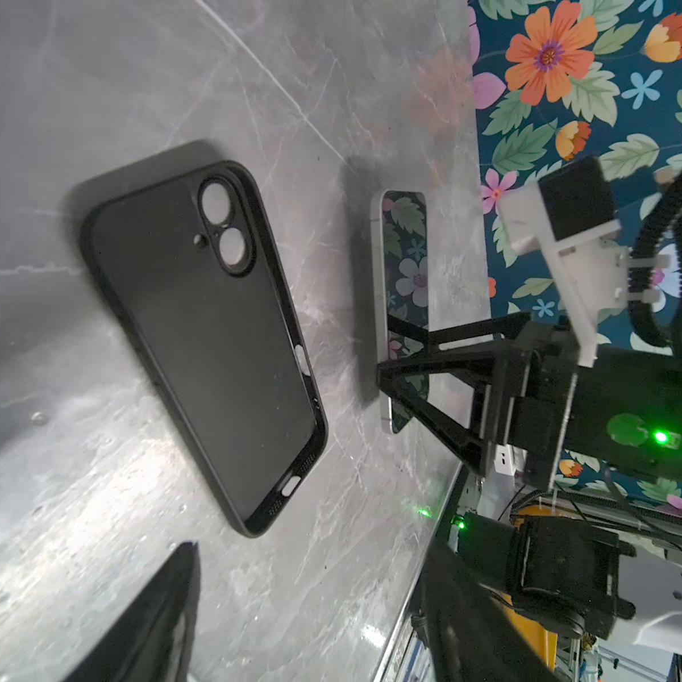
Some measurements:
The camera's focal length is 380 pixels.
To bring the tool in line with the black phone case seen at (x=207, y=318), nudge it left.
Judging by the wrist camera, the tool tip reaches alignment with the black phone case by moving up.
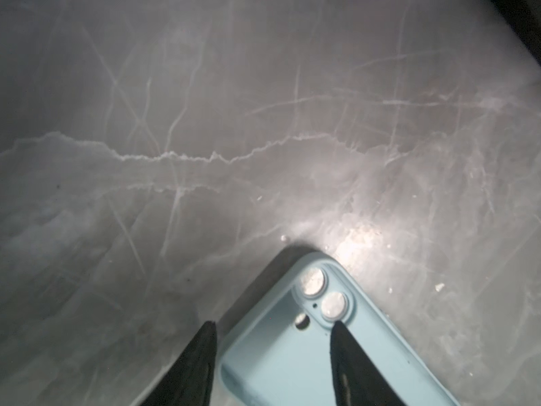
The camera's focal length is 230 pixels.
Judging by the wrist camera, the tool tip reaches alignment with the light blue case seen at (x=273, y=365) by moving down.
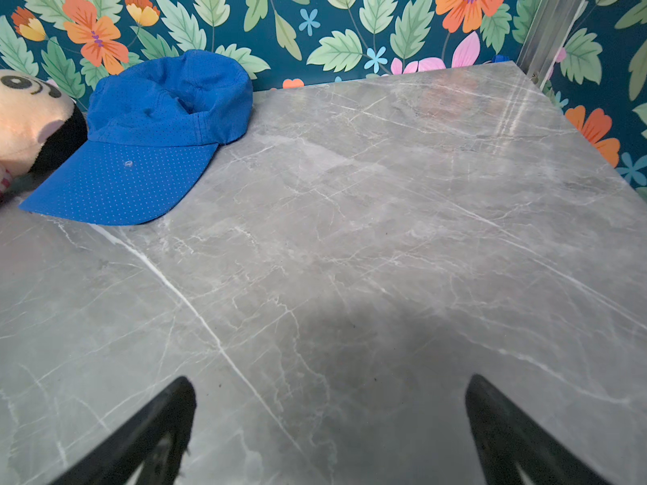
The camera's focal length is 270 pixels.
Judging by the wrist camera, the tool tip reaches alignment with the plush toy by moving up.
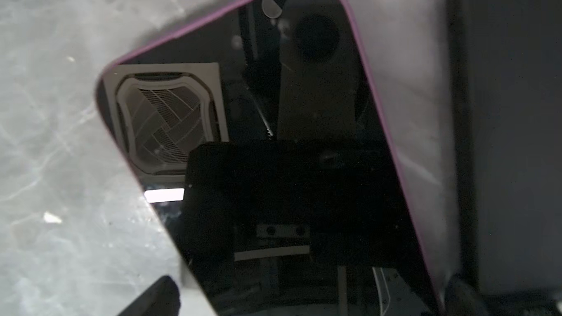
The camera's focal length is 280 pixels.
Judging by the wrist camera, the tool tip reaches alignment with the phone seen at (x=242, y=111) by moving up.
